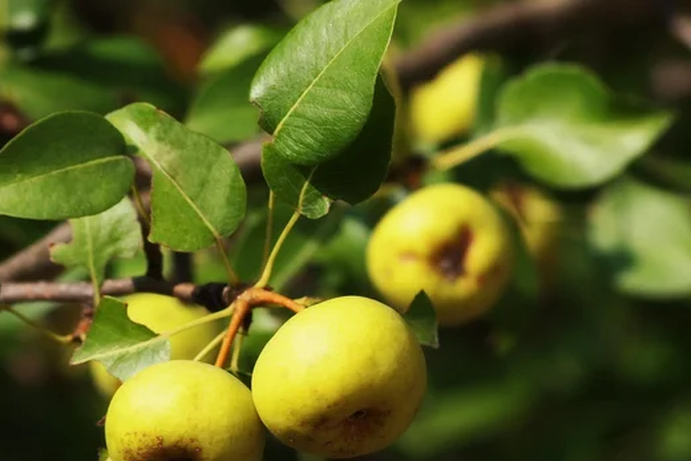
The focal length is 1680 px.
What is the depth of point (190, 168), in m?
0.419
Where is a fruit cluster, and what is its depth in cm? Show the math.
Location: (287, 395)
Edges: (106, 445), (423, 355)
Span in pixels = √((423 − 106)² + (445 − 355)²) = 330 px
Actual span ≈ 7.6 cm
Distance = focal length × actual span / span in pixels = 1680 × 7.6 / 330 = 38.7 cm
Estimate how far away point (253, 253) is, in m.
0.498
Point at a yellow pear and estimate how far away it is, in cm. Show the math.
Location: (340, 379)
Edges: (258, 411), (419, 346)
Span in pixels = √((419 − 258)² + (411 − 346)²) = 174 px
Actual span ≈ 4.0 cm
Distance = focal length × actual span / span in pixels = 1680 × 4.0 / 174 = 38.6 cm
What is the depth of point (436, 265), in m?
0.472
